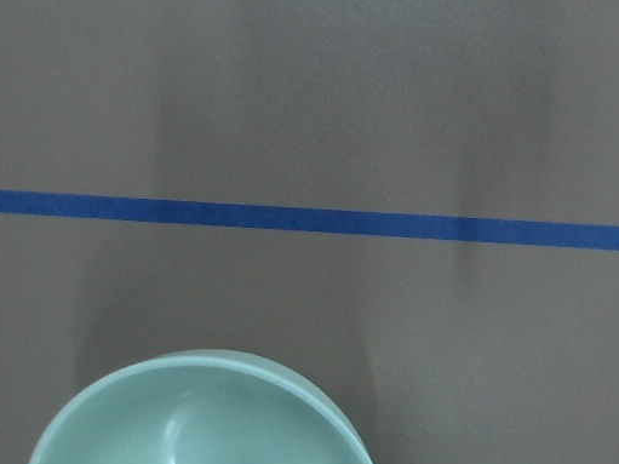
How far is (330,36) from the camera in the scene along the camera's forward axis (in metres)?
0.23

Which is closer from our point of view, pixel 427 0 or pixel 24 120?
pixel 427 0

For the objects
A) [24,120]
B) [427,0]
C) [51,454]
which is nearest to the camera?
[51,454]

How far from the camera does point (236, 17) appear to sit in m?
0.23

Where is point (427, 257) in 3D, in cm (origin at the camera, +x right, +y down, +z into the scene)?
(5.0, 1.1, 23.4)

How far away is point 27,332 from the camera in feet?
0.84

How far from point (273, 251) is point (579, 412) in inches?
5.86

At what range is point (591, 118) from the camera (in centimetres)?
22.2

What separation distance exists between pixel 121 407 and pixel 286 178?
0.367 ft

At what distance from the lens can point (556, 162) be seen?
225mm

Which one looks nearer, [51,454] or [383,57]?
[51,454]

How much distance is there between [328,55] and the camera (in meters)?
0.23

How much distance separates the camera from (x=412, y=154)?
0.23 m

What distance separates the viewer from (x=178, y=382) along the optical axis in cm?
22.5

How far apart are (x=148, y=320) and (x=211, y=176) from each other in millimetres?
70

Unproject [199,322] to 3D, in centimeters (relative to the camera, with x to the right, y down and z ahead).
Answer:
(-4.9, 4.0, 24.7)

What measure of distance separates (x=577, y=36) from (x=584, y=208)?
6.8 cm

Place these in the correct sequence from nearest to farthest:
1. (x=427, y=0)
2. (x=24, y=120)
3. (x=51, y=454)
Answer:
(x=51, y=454)
(x=427, y=0)
(x=24, y=120)

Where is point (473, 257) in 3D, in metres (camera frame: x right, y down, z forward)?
(0.069, 0.011, 0.233)

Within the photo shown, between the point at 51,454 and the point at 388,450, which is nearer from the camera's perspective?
the point at 51,454

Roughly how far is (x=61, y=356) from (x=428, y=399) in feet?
0.54

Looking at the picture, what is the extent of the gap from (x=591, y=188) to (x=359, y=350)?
0.385 feet

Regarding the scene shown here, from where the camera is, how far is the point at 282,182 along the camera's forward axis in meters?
0.24
